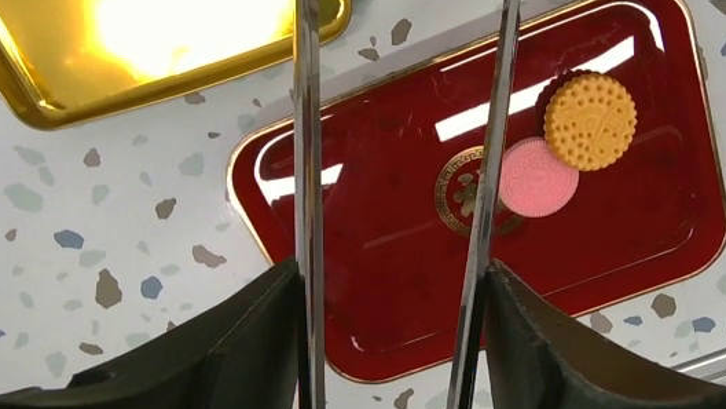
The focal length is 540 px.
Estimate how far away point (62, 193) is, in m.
0.288
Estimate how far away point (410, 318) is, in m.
0.325
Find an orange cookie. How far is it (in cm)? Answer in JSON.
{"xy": [593, 112], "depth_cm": 26.6}
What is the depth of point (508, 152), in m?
0.282
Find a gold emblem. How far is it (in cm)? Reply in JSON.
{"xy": [458, 179], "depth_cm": 29.2}
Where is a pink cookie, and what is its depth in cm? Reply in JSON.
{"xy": [538, 183], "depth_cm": 28.6}
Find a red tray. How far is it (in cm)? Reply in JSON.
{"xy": [644, 222], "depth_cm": 30.7}
